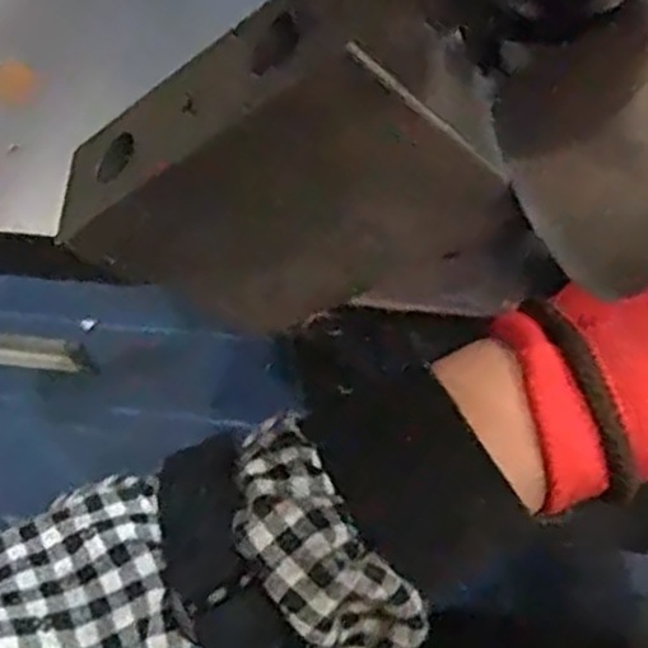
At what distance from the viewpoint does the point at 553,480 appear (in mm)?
226

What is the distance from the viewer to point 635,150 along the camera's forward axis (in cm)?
13.3

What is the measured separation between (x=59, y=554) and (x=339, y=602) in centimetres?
7.6

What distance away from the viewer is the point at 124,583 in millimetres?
226

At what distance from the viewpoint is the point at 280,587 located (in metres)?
0.21

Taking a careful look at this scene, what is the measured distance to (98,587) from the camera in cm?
22.6

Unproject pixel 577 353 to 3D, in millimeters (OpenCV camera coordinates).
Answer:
(65, 7, 229)

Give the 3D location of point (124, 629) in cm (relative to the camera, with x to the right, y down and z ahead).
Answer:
(-4.7, 7.1, 21.7)

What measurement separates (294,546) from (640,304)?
0.11 m

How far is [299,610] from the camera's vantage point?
21.1 cm

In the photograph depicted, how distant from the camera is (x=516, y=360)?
23.4cm

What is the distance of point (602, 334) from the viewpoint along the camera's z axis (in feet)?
0.77

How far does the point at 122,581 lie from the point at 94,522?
0.02m

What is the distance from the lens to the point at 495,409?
0.23 metres

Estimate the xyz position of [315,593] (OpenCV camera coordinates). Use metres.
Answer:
(-0.002, 0.061, 0.210)
